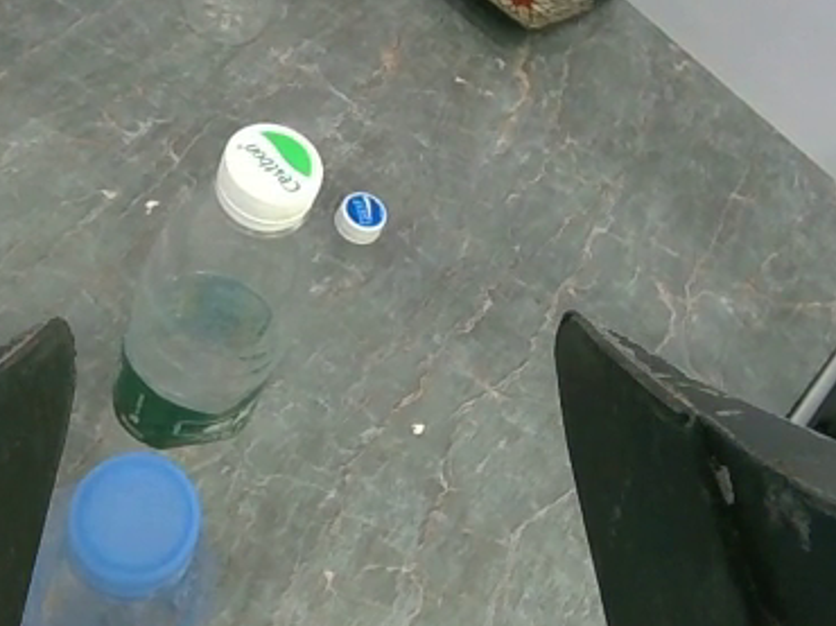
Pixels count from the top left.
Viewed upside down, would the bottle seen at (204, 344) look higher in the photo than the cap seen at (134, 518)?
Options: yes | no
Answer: no
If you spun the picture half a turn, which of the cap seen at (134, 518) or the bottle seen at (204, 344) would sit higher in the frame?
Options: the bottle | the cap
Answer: the cap
